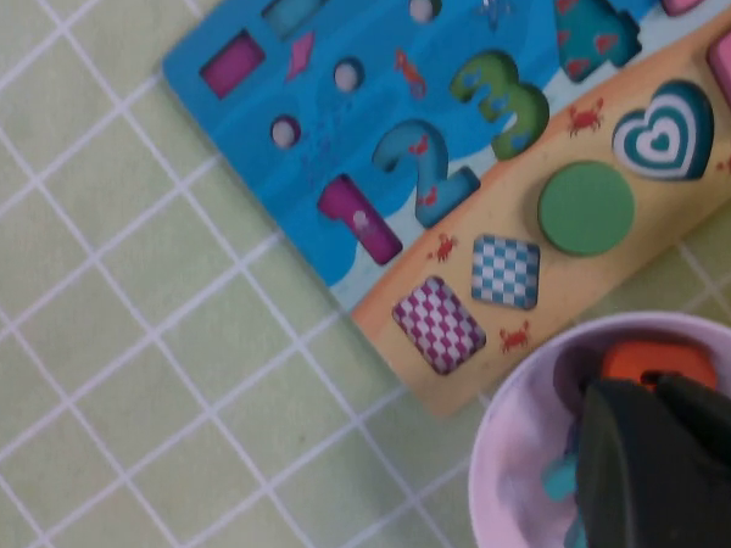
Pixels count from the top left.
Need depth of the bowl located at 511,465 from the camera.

Maybe 0.284 m.

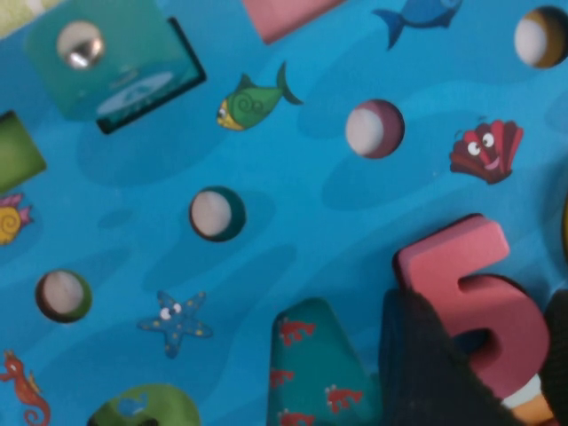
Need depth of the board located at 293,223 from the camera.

Maybe 0.117 m.

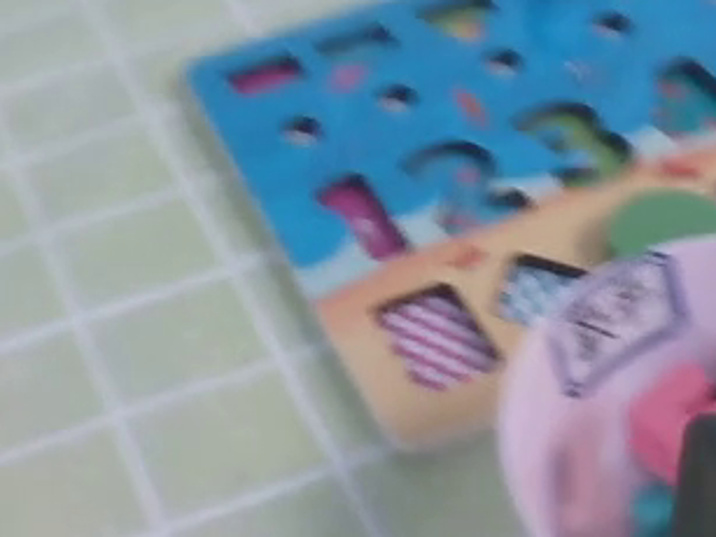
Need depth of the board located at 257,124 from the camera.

Maybe 0.467 m.

